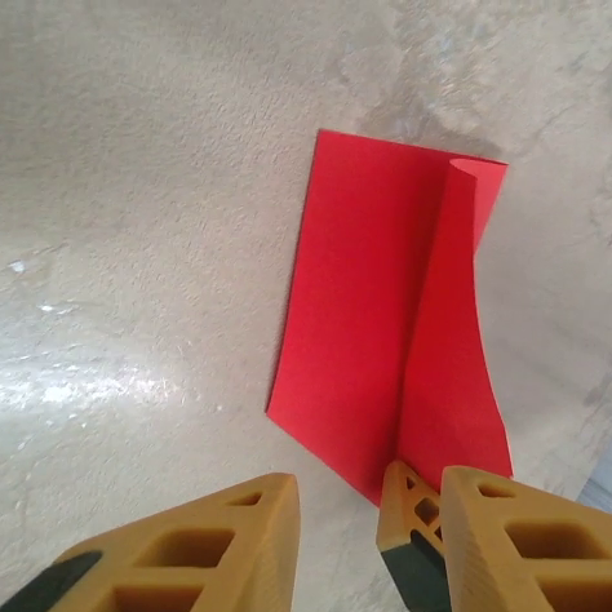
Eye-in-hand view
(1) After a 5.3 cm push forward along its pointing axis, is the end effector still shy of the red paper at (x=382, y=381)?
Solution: Yes.
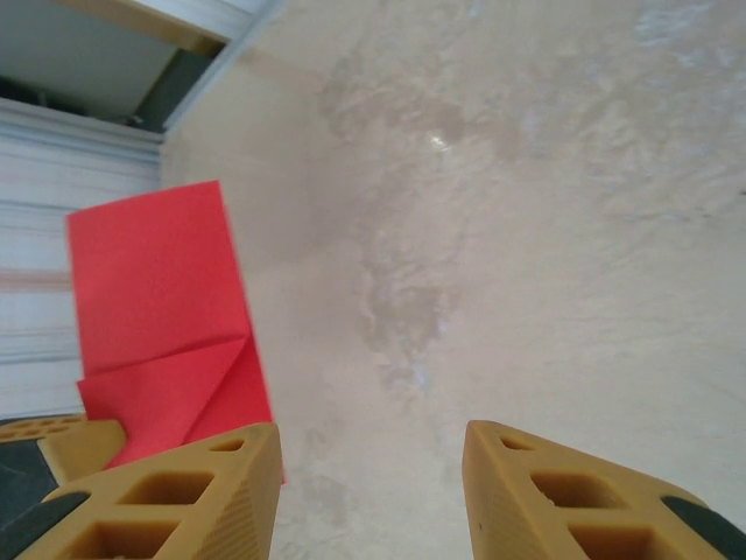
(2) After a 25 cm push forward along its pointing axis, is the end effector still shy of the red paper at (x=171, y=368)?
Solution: No.
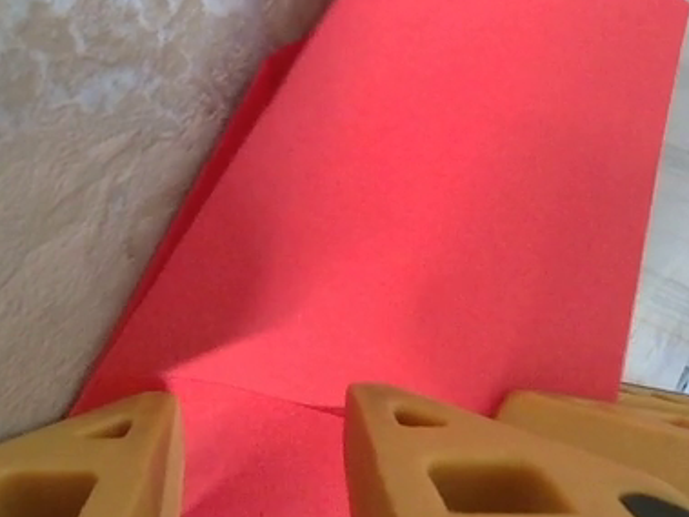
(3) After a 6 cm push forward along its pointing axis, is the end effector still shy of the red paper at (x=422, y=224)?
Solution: No.
